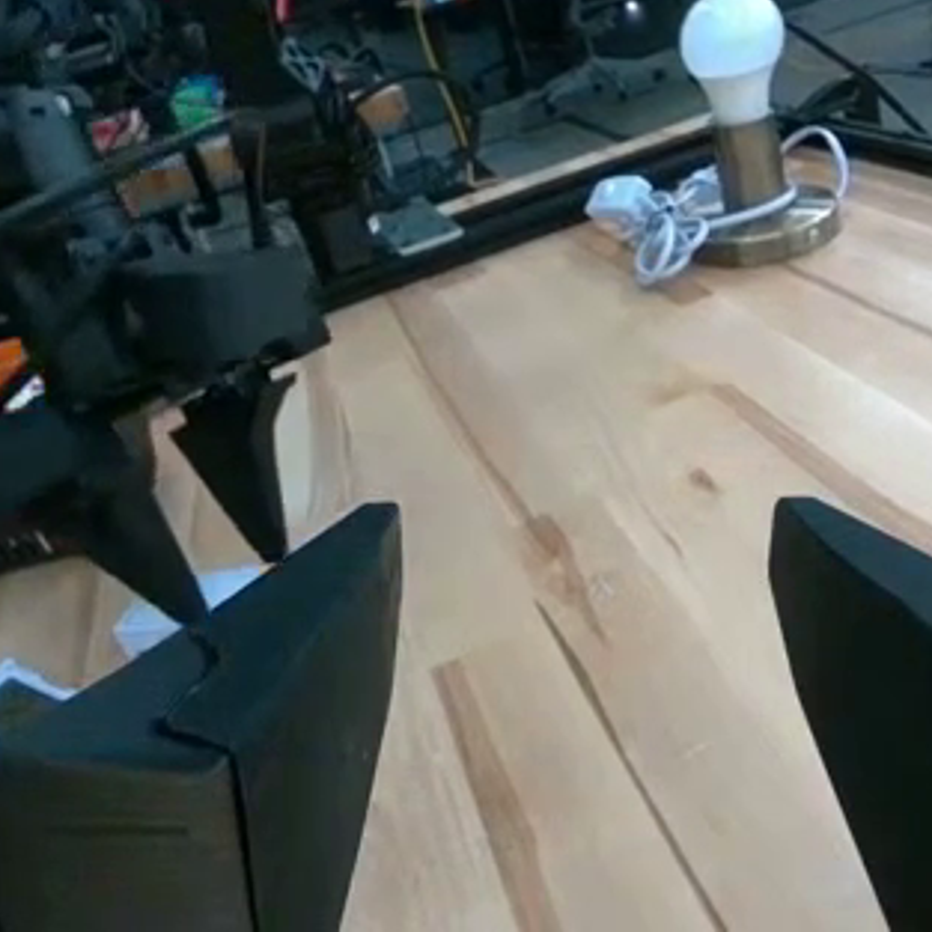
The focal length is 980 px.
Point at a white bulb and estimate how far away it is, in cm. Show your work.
Pixel: (736, 25)
Endpoints: (683, 55), (778, 55)
Size in the image = 778 − 683 = 95 px
Physical size ≈ 5.6 cm
Depth = focal length × physical size ÷ size in the image = 980 × 5.6 ÷ 95 = 57.8 cm
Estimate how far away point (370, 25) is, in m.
3.882
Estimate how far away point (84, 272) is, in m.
0.338
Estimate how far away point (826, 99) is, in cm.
77.1
